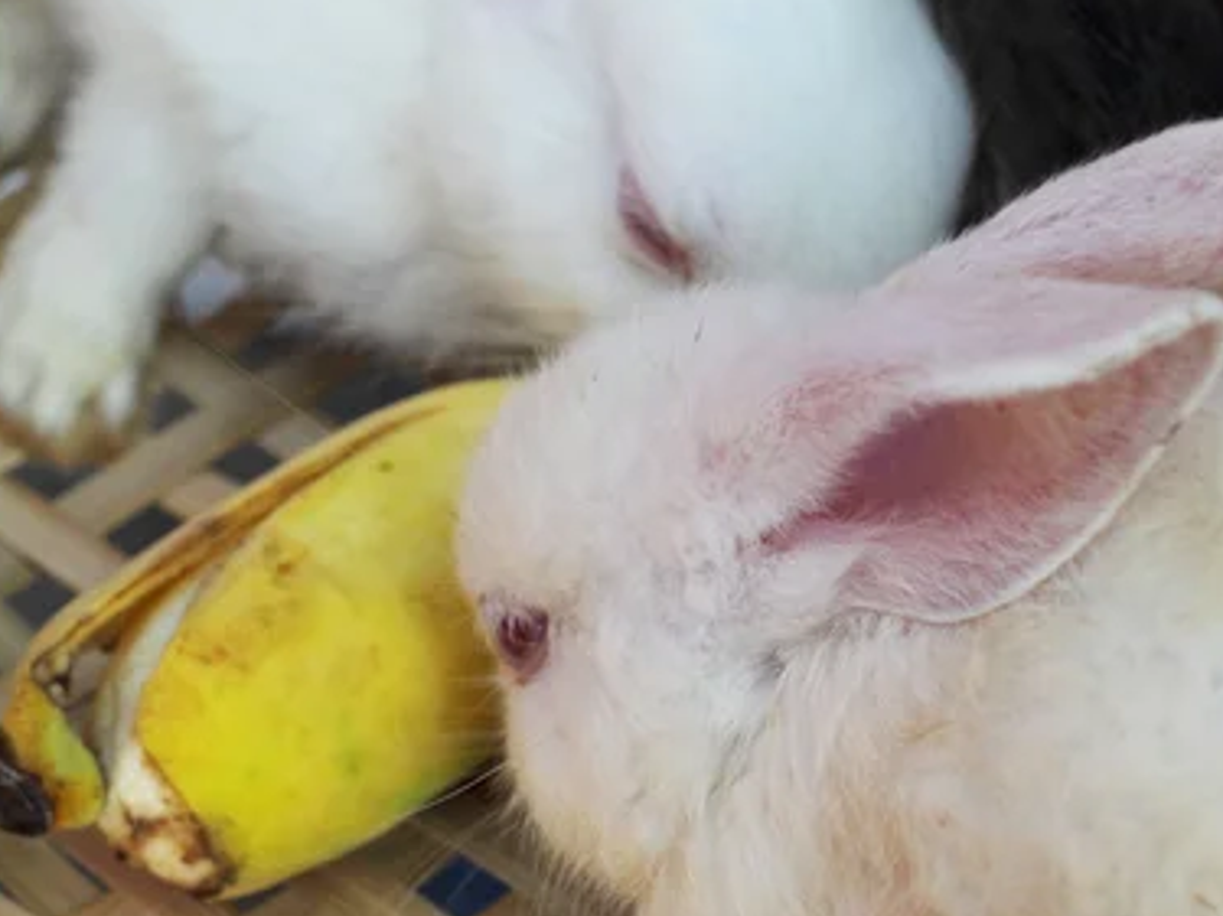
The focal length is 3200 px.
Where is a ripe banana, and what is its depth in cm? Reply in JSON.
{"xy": [269, 666], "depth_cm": 40.3}
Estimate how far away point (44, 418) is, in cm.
49.0
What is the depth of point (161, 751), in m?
0.40
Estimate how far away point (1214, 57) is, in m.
0.42
